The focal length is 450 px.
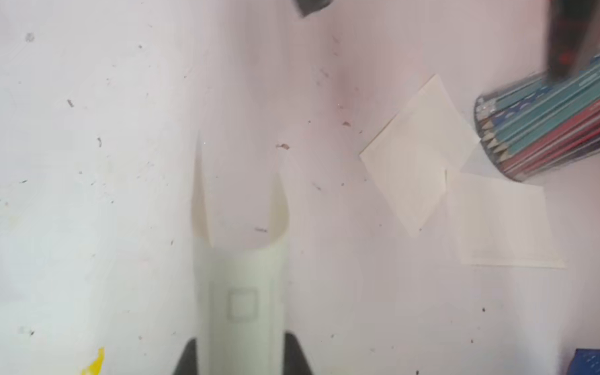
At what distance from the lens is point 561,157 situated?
42.0cm

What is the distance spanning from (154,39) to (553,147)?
34.1 cm

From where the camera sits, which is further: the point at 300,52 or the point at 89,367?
the point at 300,52

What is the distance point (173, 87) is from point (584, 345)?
0.410 metres

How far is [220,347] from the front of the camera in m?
0.084

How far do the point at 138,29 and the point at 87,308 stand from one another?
151 mm

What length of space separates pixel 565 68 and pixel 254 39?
253 mm

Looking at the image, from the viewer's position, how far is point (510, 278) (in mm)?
415

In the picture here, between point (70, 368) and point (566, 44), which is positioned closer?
point (566, 44)

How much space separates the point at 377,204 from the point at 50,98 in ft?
0.754

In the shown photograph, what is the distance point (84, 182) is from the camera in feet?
0.738

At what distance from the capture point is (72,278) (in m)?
0.214

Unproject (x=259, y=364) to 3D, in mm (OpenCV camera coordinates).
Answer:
(-8, 28, 85)

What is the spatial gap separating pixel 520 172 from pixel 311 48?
0.758 ft

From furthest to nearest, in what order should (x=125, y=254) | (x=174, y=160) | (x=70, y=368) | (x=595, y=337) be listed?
(x=595, y=337)
(x=174, y=160)
(x=125, y=254)
(x=70, y=368)

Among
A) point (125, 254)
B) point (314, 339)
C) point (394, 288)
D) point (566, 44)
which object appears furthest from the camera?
point (394, 288)

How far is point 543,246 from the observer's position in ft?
1.501

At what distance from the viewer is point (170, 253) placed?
0.245 m

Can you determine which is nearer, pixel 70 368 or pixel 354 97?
pixel 70 368

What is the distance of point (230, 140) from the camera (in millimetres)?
283

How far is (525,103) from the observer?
41.2cm

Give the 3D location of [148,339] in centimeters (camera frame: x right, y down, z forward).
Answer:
(-7.6, 6.8, 23.0)

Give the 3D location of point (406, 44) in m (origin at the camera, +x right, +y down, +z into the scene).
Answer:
(0.098, -0.126, 0.420)
